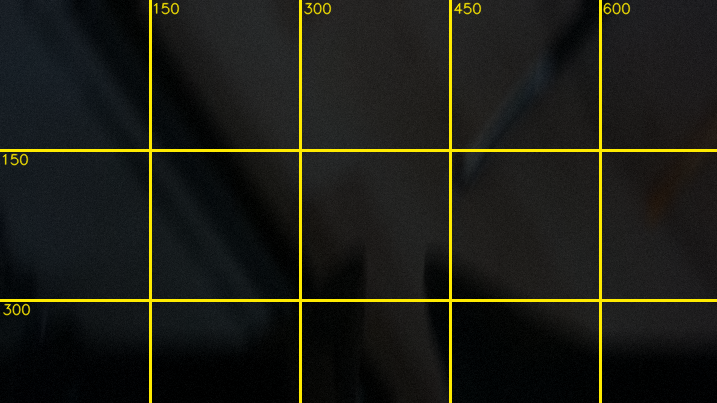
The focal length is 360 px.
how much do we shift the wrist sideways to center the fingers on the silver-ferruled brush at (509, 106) Right: 1.5 in.
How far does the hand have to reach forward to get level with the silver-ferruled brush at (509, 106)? Approximately 1.0 in.
